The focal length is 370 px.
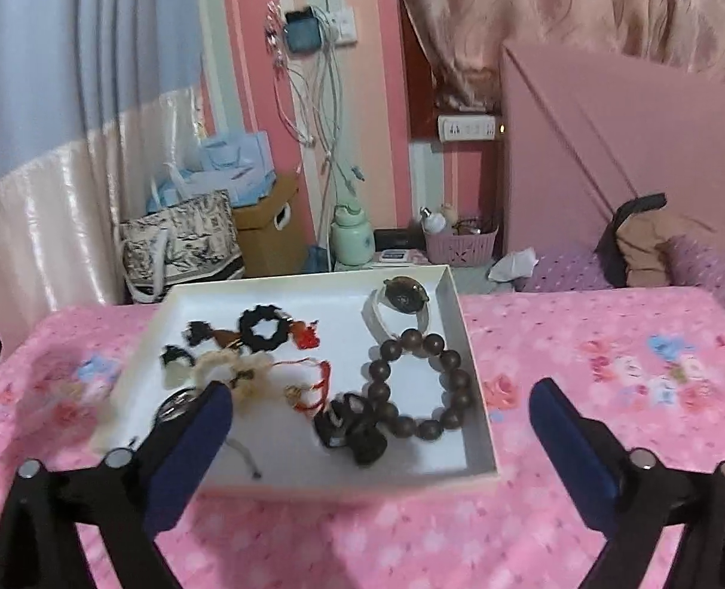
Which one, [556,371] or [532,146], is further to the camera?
[532,146]

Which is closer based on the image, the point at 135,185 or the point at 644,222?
the point at 135,185

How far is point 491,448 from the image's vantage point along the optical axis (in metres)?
0.22

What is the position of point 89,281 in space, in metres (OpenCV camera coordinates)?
(-0.469, -0.015, 0.506)

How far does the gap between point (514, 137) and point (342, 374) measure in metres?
0.69

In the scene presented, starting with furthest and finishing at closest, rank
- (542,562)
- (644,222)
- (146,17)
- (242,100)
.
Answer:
(242,100) → (644,222) → (146,17) → (542,562)

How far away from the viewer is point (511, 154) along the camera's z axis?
74.8 centimetres

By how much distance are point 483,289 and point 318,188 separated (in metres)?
0.52

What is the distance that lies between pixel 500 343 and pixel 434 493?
16.3 cm

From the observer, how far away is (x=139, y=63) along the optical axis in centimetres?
58.0

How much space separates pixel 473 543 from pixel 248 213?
0.72 metres

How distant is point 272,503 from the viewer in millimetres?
236

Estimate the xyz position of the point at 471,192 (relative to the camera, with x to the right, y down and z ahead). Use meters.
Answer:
(0.301, -0.281, 0.959)

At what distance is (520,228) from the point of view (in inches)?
32.63

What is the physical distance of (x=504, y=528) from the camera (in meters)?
0.20

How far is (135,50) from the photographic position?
54.8cm

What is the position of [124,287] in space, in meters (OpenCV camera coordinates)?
(-0.477, -0.006, 0.626)

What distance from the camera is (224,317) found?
40.1 cm

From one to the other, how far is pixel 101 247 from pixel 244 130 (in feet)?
1.82

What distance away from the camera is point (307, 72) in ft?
2.61

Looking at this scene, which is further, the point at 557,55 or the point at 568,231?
the point at 568,231

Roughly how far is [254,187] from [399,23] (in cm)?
53.2

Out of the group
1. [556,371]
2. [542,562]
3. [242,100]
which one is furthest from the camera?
[242,100]
